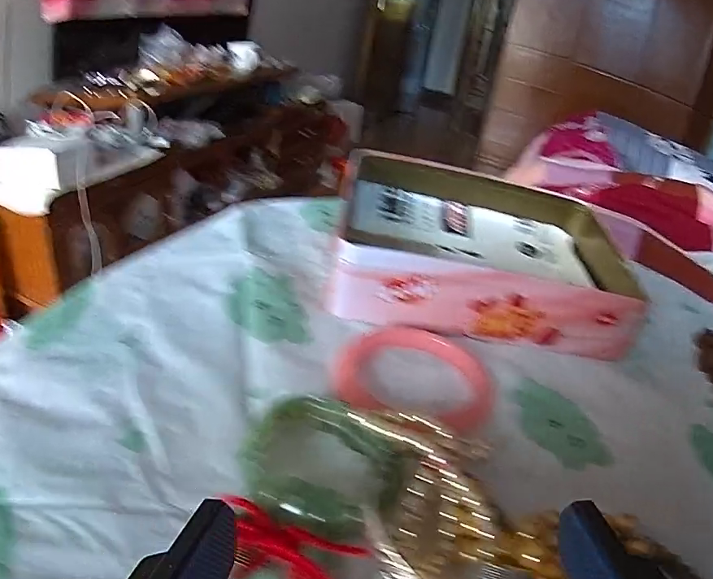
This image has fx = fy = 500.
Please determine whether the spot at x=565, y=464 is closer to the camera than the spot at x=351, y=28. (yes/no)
Yes

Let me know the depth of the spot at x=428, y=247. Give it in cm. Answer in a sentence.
By my estimate, the spot at x=428, y=247 is 35.9 centimetres from the camera.

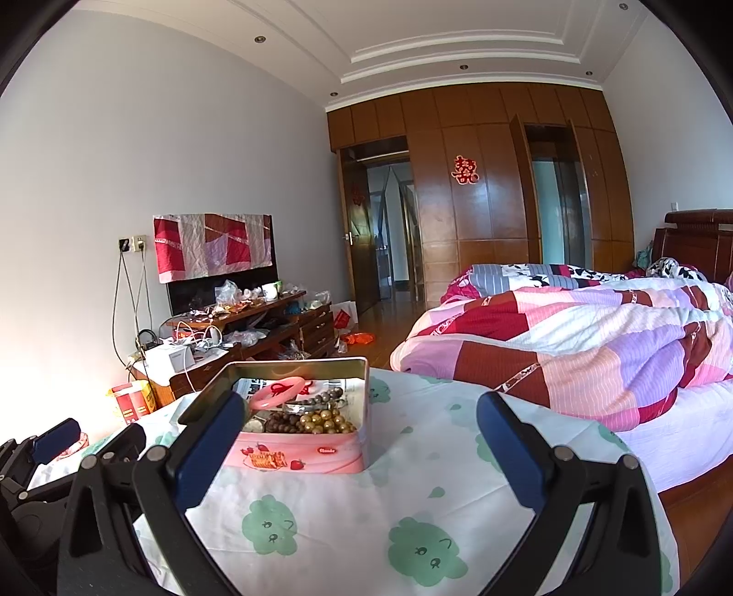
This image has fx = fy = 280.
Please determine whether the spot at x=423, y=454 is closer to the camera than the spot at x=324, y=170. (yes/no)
Yes

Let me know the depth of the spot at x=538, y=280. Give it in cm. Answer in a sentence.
By my estimate, the spot at x=538, y=280 is 103.3 centimetres from the camera.

